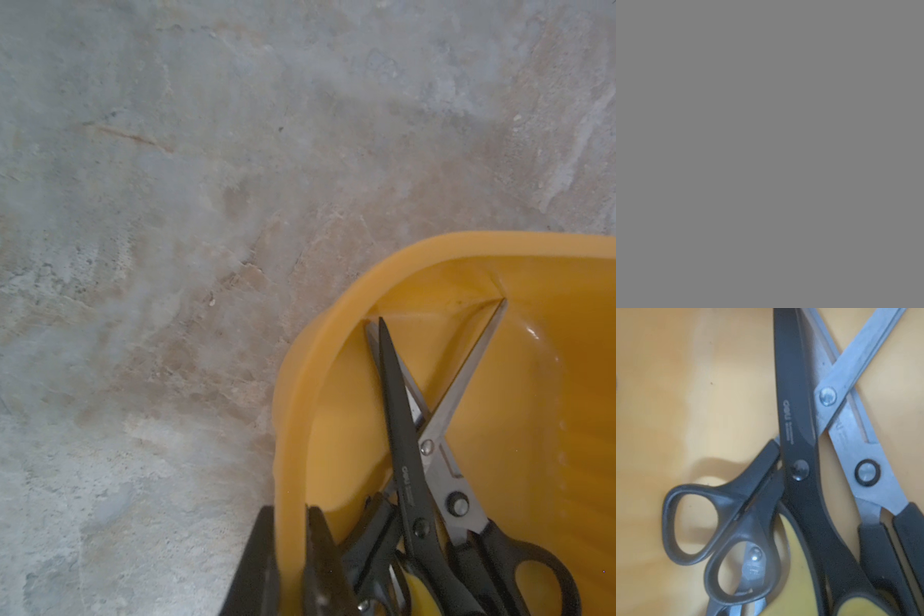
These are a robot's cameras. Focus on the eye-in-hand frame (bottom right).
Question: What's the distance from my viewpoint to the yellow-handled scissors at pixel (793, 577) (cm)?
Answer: 9.0 centimetres

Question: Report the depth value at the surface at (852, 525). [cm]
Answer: 10.8 centimetres

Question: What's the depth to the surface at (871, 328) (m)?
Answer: 0.110 metres

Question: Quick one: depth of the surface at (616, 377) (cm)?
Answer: 13.0 centimetres

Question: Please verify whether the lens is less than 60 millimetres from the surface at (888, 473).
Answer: no

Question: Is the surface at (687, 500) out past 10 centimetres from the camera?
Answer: yes

